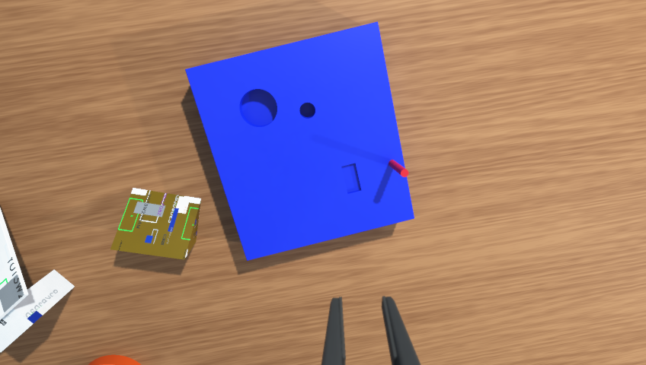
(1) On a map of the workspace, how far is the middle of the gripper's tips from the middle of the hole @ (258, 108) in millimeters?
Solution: around 70 mm
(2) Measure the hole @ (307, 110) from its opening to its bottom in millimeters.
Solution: around 21 mm
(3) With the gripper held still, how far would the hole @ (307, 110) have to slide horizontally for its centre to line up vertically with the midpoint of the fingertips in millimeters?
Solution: around 39 mm
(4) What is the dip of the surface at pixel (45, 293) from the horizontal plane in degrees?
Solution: around 90 degrees
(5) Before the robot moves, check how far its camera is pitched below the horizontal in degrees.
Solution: around 75 degrees
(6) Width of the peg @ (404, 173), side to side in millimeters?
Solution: around 8 mm
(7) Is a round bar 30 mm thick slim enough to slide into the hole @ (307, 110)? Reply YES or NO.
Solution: NO
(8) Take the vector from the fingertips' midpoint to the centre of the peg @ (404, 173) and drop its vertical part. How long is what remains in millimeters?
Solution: around 86 mm
